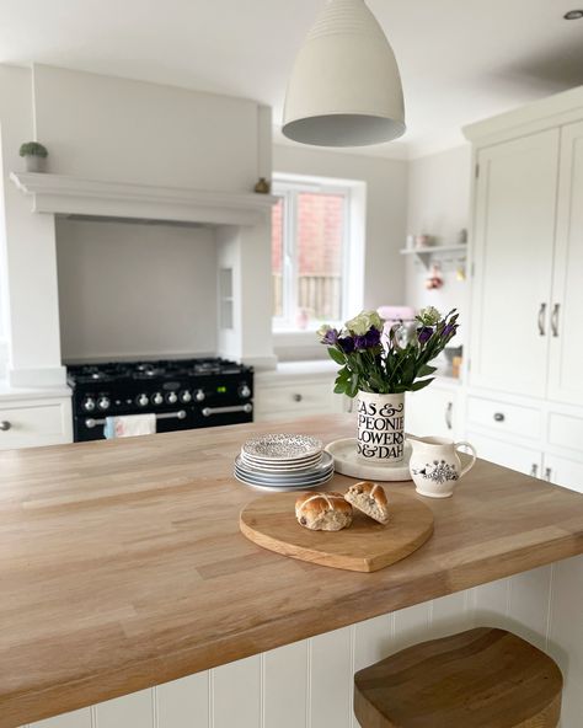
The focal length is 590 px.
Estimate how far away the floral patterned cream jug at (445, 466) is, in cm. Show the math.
Edges: (408, 462), (475, 462)
Actual size ≈ 14.8 cm
Apparent size = 475 - 408 = 67 px
Distance from the camera = focal length * actual size / apparent size = 590 * 14.8 / 67 = 130.3 cm
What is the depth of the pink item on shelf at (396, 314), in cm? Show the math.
Edges: (377, 314), (415, 314)
Actual size ≈ 26.7 cm
Apparent size = 415 - 377 = 38 px
Distance from the camera = focal length * actual size / apparent size = 590 * 26.7 / 38 = 414.6 cm
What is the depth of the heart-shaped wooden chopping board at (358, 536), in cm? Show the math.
Edges: (240, 531), (433, 528)
Actual size ≈ 35.3 cm
Apparent size = sqrt((433 - 240)^2 + (531 - 528)^2) = 193 px
Distance from the camera = focal length * actual size / apparent size = 590 * 35.3 / 193 = 107.9 cm
